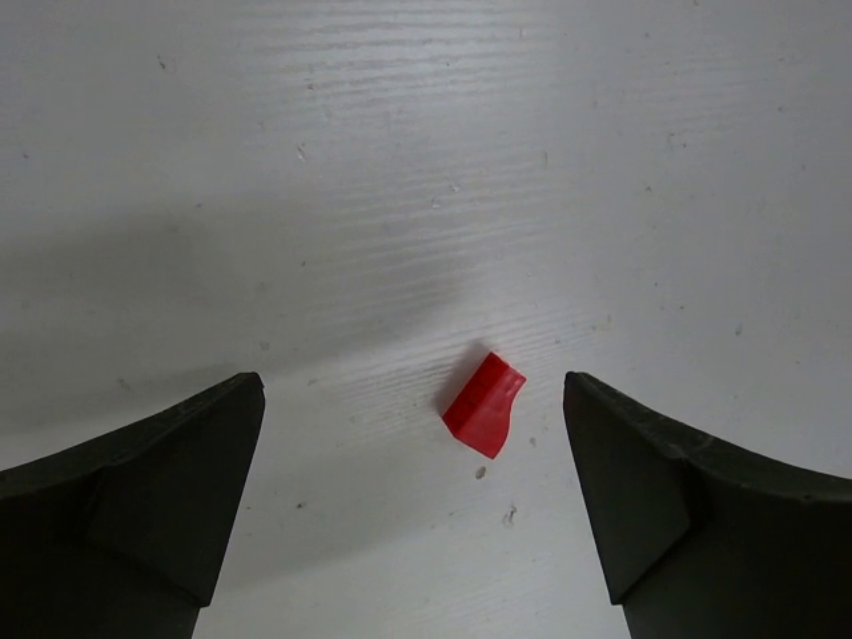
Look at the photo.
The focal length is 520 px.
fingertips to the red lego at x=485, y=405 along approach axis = 12 mm
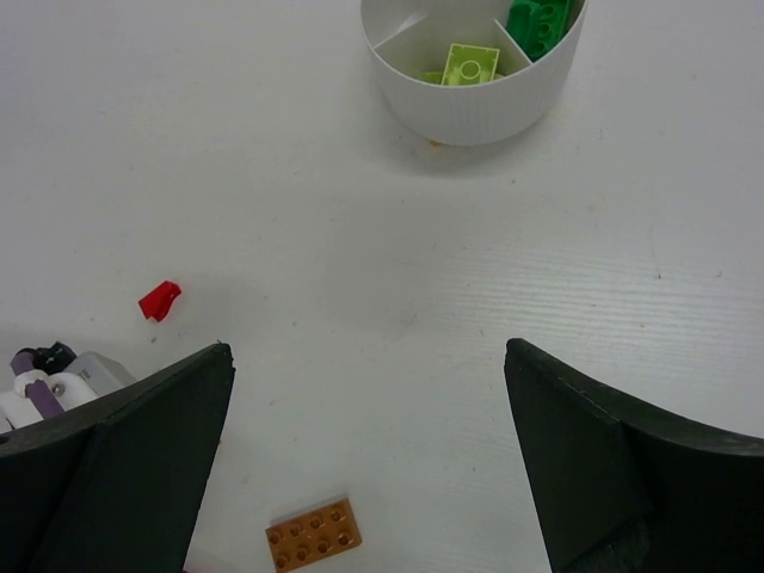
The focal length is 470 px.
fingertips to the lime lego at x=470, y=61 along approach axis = 226 mm
